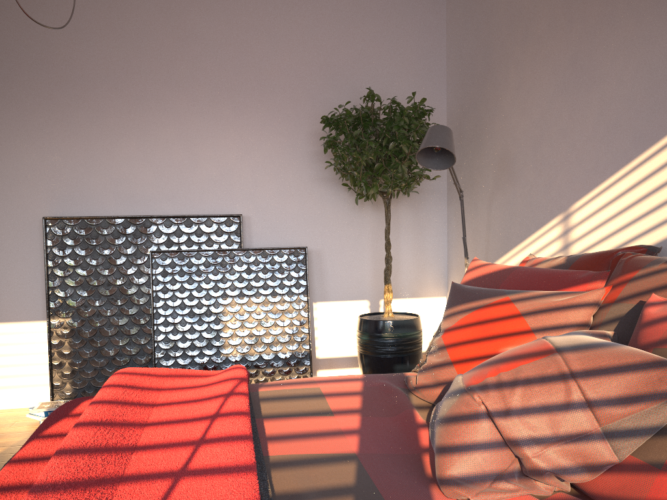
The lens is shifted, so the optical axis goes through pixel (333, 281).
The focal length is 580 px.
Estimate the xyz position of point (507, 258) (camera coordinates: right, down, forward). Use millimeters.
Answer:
(1014, -138, 3369)

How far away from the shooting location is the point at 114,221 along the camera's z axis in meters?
3.74

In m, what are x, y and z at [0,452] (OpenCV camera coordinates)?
(-1.73, 0.89, 3.00)

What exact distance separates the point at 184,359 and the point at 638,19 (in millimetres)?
3020

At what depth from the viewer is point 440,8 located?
4.12m

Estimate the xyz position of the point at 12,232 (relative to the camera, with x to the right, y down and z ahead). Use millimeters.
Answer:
(-2063, -315, 3702)

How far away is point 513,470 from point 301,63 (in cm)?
336

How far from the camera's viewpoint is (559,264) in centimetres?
236

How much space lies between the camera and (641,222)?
7.48 ft

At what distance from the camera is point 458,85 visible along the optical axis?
156 inches

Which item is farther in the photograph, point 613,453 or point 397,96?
point 397,96

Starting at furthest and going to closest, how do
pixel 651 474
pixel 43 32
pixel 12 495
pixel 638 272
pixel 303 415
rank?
pixel 43 32 > pixel 638 272 > pixel 303 415 > pixel 12 495 > pixel 651 474

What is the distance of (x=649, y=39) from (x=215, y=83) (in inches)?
104

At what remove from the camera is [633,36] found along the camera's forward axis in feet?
7.50

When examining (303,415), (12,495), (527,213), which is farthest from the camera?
(527,213)

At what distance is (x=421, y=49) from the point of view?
4.11 metres

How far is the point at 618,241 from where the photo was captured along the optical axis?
2415mm

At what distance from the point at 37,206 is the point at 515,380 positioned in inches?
134

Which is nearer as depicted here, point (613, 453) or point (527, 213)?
point (613, 453)

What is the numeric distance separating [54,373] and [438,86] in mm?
3259

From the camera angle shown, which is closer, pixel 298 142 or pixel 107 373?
pixel 107 373

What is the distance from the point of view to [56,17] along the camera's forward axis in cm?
366

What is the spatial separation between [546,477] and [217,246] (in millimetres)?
2969
